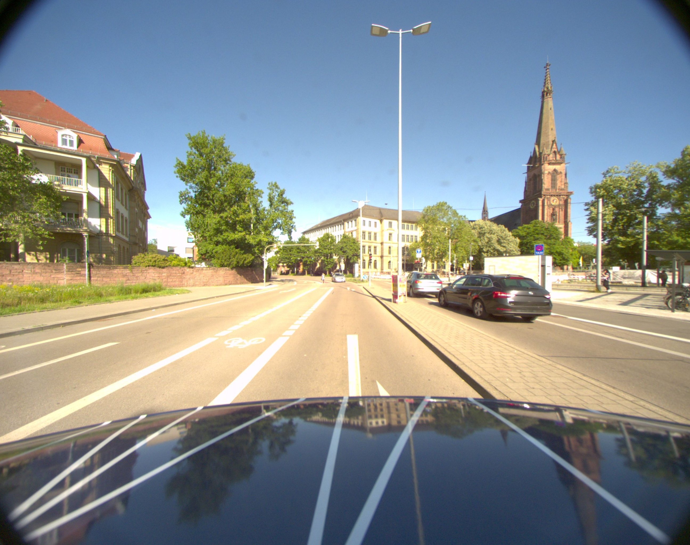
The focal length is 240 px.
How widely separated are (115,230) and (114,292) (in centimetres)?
2262

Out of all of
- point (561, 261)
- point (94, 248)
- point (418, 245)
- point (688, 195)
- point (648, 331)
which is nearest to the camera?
point (648, 331)

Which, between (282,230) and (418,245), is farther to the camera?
(418,245)

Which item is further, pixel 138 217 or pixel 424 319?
pixel 138 217

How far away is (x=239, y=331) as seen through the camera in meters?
7.32

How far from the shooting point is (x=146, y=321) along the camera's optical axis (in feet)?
30.6

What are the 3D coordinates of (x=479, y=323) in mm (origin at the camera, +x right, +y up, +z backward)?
(4262, -1551, -7757)

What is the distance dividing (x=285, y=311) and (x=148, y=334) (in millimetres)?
4888

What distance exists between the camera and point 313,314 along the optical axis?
393 inches

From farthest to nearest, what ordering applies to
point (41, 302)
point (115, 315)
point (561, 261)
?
1. point (561, 261)
2. point (41, 302)
3. point (115, 315)

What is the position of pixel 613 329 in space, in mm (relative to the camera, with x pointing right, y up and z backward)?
(8198, -1654, -7438)

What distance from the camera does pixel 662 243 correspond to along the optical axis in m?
35.1

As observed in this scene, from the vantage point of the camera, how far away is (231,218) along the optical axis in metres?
31.1

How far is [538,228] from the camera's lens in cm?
7780

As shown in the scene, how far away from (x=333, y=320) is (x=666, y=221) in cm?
5825

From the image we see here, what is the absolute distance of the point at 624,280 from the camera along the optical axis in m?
31.1

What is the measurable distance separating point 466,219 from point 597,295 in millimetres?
51237

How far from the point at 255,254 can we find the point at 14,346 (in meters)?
31.6

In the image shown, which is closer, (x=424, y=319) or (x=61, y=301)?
(x=424, y=319)

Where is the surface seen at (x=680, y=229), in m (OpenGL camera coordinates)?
(48.21, 6.56, -35.02)

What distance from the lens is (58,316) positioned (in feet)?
31.7

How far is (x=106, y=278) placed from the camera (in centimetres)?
2095

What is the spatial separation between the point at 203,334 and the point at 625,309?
56.9 feet
